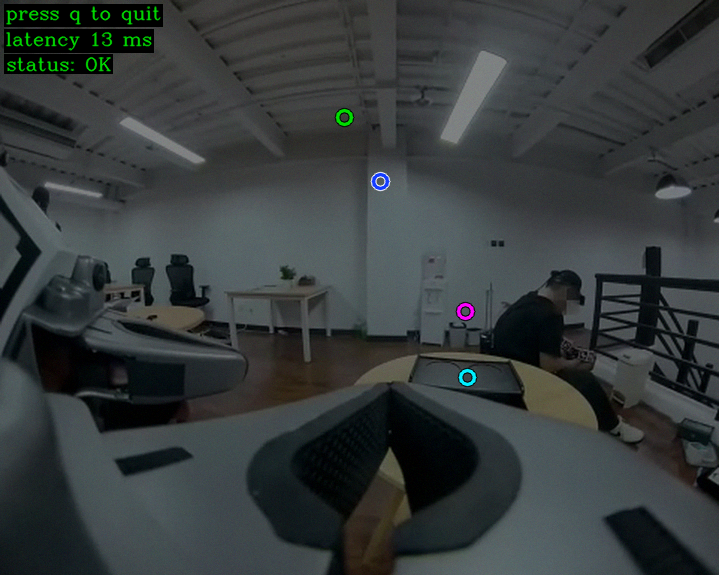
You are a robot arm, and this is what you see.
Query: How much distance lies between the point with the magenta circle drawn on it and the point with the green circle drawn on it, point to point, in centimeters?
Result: 304 cm
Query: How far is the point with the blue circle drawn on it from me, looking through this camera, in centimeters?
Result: 273 cm
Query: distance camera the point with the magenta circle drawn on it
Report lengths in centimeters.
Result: 285 cm
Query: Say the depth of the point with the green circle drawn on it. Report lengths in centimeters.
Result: 247 cm
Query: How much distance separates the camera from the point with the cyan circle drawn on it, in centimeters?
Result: 43 cm
